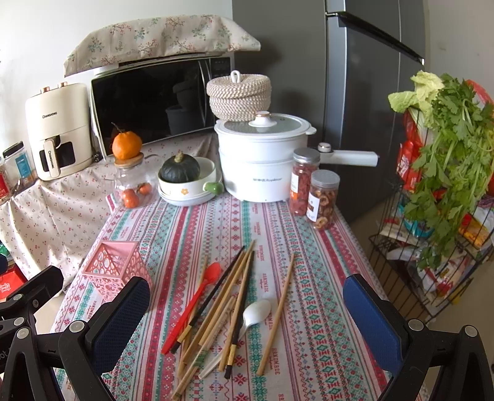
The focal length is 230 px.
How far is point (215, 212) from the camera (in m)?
0.554
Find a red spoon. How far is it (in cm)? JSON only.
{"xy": [211, 274], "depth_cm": 39.4}
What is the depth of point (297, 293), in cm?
35.7
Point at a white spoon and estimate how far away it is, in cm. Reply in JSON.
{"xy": [258, 311], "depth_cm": 32.2}
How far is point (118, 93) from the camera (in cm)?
51.8
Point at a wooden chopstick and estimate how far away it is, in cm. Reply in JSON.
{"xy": [259, 372], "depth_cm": 24.2}
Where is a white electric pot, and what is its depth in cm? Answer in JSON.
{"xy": [256, 150], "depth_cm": 48.1}
